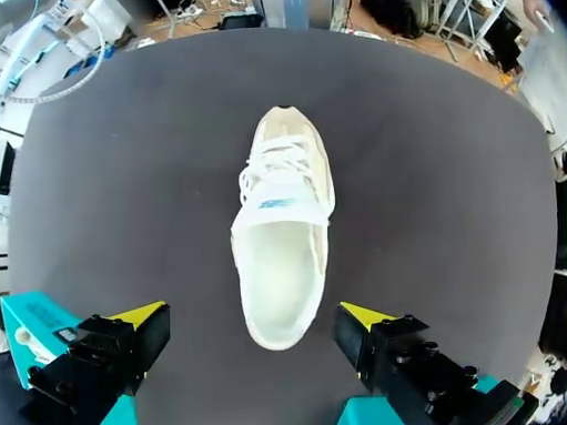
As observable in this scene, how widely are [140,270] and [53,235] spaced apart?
29.8 centimetres

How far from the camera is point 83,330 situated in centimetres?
5.3

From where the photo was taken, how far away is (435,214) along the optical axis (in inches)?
12.14

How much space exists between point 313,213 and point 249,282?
0.107 metres

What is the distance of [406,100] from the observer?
32.8cm

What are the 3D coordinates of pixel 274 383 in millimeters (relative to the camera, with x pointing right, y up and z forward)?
(-5, -265, 296)

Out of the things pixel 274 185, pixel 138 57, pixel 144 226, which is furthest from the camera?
pixel 138 57

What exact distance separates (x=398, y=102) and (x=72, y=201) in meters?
0.658

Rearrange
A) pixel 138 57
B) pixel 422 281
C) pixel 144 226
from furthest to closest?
pixel 138 57, pixel 144 226, pixel 422 281

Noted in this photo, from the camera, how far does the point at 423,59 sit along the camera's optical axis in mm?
336

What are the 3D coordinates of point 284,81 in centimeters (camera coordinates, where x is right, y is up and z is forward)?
(0.7, 21.3, 34.1)

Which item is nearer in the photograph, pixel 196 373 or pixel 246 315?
pixel 246 315

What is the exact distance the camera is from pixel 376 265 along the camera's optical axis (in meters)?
0.307

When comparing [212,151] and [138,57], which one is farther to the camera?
[138,57]

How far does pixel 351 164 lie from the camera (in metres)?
0.322

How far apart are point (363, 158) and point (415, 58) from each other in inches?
10.78

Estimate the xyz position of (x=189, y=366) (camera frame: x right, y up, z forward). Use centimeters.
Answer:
(-14.8, -25.7, 30.5)

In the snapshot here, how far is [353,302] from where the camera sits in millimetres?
303

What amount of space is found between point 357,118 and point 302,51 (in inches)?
6.32

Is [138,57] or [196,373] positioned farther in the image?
[138,57]

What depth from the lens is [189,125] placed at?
0.343m

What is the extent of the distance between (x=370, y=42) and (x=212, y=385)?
0.678 meters

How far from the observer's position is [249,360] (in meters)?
0.302
